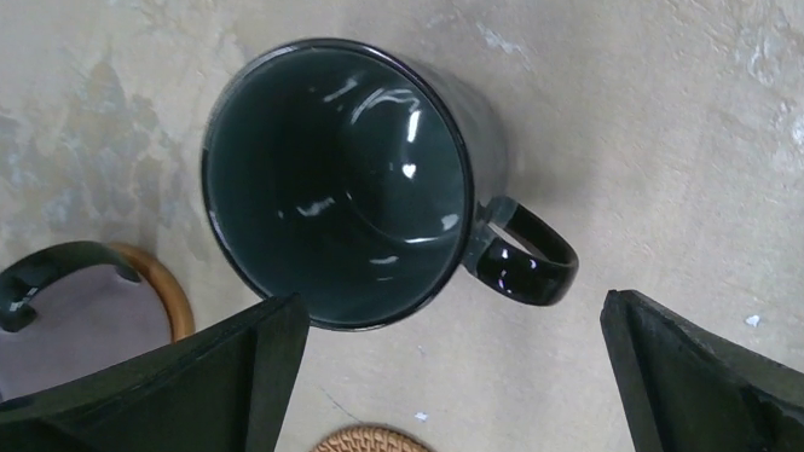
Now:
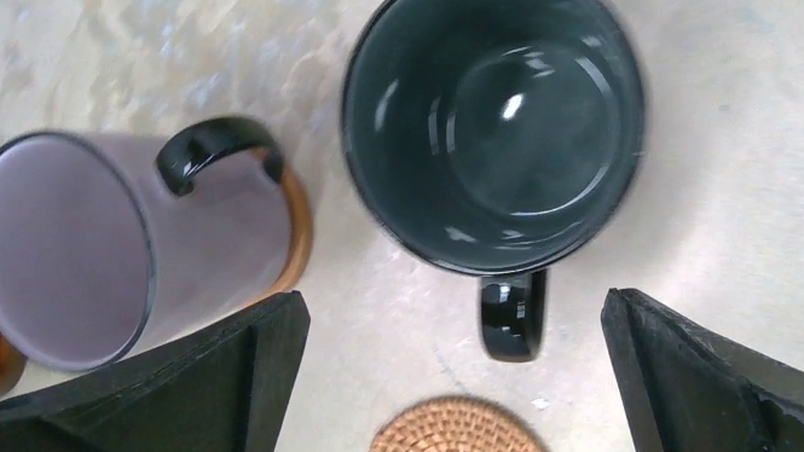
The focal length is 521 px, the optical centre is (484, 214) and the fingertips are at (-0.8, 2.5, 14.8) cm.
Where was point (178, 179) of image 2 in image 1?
[7, 316]
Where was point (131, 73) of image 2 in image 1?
out of view
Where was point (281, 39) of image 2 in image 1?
[114, 146]
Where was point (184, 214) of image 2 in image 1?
[31, 342]
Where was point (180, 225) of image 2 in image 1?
[28, 354]
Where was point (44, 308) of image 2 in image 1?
out of view
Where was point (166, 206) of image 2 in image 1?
[7, 342]
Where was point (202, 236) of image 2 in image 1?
[56, 355]
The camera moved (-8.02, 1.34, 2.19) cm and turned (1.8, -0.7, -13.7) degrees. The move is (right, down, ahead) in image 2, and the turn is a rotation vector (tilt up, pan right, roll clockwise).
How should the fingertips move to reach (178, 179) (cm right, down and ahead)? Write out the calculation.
In image 1: (7, 316)
Lens distortion: small
With the camera's turn undone = (7, 316) rotated by (-1.8, 0.7, 13.7) degrees = (5, 217)
Parallax in x = 5 − 178 = -173 px
Pixels from centre = 5 − 484 = -479 px
Depth = (focal length × move right − pixels from centre × move ahead) ÷ parallax = (521 × (-8.02) − (-479) × 2.19) ÷ (-173) = (-4178.42 − (-1049.01)) ÷ (-173) = -3129.41 ÷ (-173) = 18.1 cm
Right of the camera = (x − centre x) × depth ÷ focal length = (178 − 484) × 18.1 ÷ 521 = -10.6 cm
Down from the camera = (y − centre y) × depth ÷ focal length = (179 − 214) × 18.1 ÷ 521 = -1.2 cm
From the fingertips = (right, down, depth) − fingertips = (-10.6, -1.2, 18.1) − (-0.8, 2.5, 14.8) = (-9.8, -3.7, 3.3) cm
Between the fingers? no
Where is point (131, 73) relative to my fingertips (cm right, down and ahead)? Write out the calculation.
In image 1: out of view, so can't triangulate
Estimated depth ≈ 28.2 cm
Right of the camera ≈ -19.4 cm
Down from the camera ≈ -7.7 cm
From the fingertips = (right, down, depth) − fingertips = (-19.4, -7.7, 28.2) − (-0.8, 2.5, 14.8) = (-18.6, -10.2, 13.4) cm
Between the fingers? no
